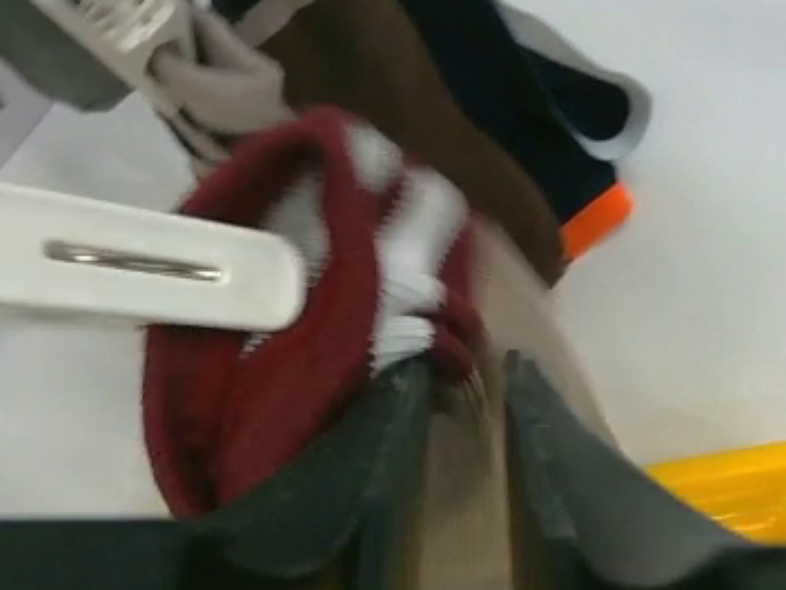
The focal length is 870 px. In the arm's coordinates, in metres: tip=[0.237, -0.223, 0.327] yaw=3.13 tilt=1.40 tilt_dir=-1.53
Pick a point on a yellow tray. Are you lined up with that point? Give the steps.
Yellow tray: at (780, 495)
Spot straight below the gripper: (462, 376)
Error right in the picture ≈ 0.065 m
Error up in the picture ≈ 0.046 m (measured in the arm's xy plane; from this camera angle, the point appears below the landing spot)
Picture right, in the arm's axes = (cos(yaw), sin(yaw)) = (cos(3.13), sin(3.13)) = (-1.000, 0.012)
Picture up, in the arm's axes = (-sin(yaw), cos(yaw)) = (-0.012, -1.000)
Move = error right × picture right + error up × picture up = 0.065 × (-1.000, 0.012) + 0.046 × (-0.012, -1.000) = (-0.066, -0.045) m
Goal = tip + move = (0.237, -0.223) + (-0.066, -0.045) = (0.171, -0.268) m
Length of the move = √((-0.066)² + (-0.045)²) = 0.080 m
Lined up (within 0.02 m)? 0.080 ≥ 0.02, so no
